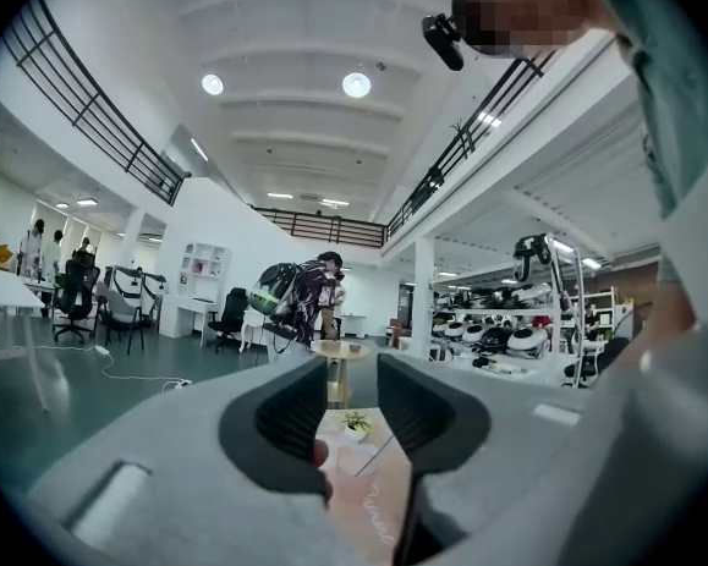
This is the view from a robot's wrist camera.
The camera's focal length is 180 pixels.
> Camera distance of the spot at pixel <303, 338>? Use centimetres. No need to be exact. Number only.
129
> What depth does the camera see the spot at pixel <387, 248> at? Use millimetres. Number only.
4826
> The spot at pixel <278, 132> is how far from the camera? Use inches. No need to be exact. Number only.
181
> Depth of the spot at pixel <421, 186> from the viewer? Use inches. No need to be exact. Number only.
136
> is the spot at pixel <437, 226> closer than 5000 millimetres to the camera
Yes
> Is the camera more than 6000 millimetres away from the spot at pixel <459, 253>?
No
